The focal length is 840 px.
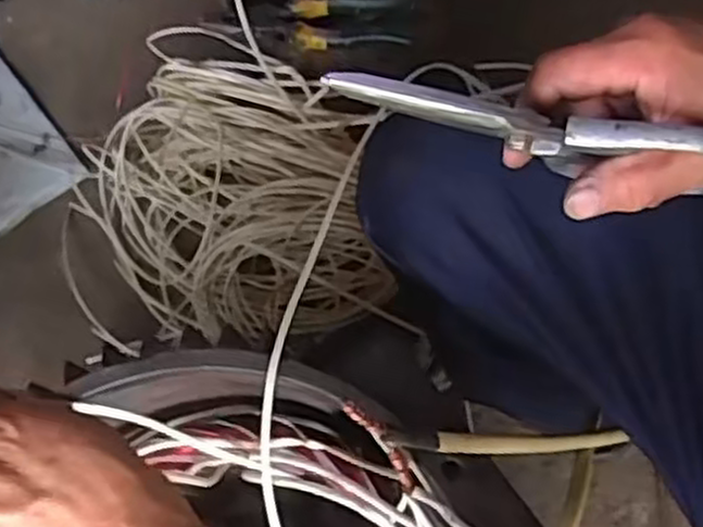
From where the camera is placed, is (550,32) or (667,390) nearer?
(667,390)

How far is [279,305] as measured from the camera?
0.924m

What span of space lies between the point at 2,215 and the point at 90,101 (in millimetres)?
179

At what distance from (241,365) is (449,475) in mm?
137

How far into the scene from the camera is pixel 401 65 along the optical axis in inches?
32.70

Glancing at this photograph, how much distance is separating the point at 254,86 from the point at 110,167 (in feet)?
0.809

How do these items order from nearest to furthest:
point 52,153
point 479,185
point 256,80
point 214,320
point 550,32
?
point 479,185 → point 256,80 → point 214,320 → point 52,153 → point 550,32

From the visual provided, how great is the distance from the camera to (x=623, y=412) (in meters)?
0.489

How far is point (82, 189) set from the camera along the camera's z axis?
3.373 ft

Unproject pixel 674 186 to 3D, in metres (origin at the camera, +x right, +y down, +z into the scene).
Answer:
(0.131, -0.031, 0.335)

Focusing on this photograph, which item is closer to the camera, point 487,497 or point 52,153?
point 487,497

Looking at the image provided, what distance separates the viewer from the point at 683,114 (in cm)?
32.9

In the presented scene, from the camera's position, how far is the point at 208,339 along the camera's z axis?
3.114 ft

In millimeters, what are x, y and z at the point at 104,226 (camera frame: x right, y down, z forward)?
(-295, -44, 1023)

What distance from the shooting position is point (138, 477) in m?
0.327

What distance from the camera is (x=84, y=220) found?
3.383 feet

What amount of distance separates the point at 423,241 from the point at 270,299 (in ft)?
1.529

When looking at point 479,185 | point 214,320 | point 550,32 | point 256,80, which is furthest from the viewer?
point 550,32

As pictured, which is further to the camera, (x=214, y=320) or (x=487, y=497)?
(x=214, y=320)

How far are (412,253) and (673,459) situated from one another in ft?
0.631

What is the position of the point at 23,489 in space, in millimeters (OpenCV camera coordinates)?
(-118, 81, 310)

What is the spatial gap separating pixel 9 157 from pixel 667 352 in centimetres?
86.3

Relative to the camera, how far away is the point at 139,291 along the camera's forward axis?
0.989 metres
